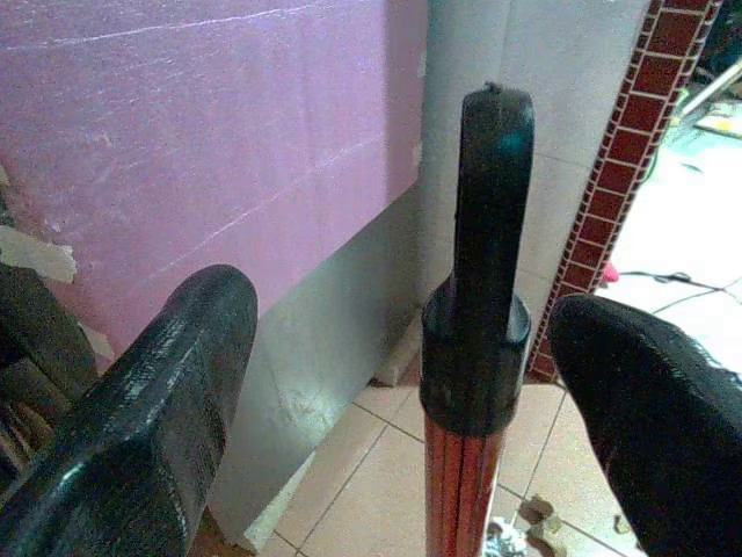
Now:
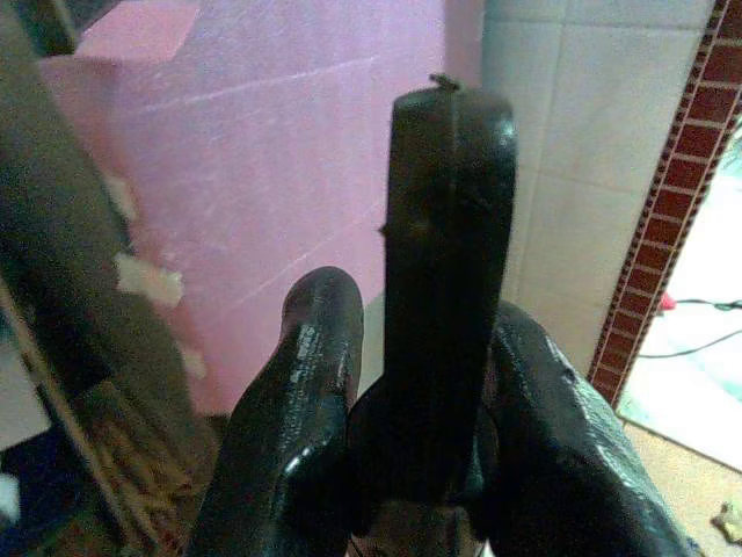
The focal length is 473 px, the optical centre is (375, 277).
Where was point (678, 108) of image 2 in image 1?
[624, 79]
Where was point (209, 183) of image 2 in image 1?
[99, 144]
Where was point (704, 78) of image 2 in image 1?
[649, 48]
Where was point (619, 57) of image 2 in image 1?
[568, 22]
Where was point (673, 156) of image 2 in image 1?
[617, 128]
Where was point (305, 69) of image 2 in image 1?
[216, 16]
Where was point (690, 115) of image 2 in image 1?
[635, 86]
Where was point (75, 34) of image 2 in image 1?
out of view
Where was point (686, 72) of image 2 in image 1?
[633, 41]
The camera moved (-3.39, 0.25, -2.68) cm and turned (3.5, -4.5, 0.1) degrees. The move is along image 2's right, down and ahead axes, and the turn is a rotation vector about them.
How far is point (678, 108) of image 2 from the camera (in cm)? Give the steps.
Same point in image 1: (624, 79)
Lens distortion: small
With the camera's turn undone = (624, 79) rotated by (-3.5, 4.5, -0.1) degrees = (666, 104)
Shift in x = 666 - 678 = -12 px
Pixels from centre = 666 - 375 = 291 px
Depth = (focal length * move right - pixels from centre * move ahead) / shift = (473 * (-3.39) - 291 * (-2.68)) / (-12) = (-1603.47 - (-779.88)) / (-12) = -823.59 / (-12) = 68.6 cm
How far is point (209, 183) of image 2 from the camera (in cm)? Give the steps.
Same point in image 1: (99, 144)
Lens distortion: small
With the camera's turn undone = (99, 144) rotated by (-3.5, 4.5, -0.1) degrees = (150, 180)
Shift in x = 150 - 209 = -59 px
Pixels from centre = 150 - 375 = -225 px
Depth = (focal length * move right - pixels from centre * move ahead) / shift = (473 * (-3.39) - (-225) * (-2.68)) / (-59) = (-1603.47 - 603) / (-59) = -2206.47 / (-59) = 37.4 cm
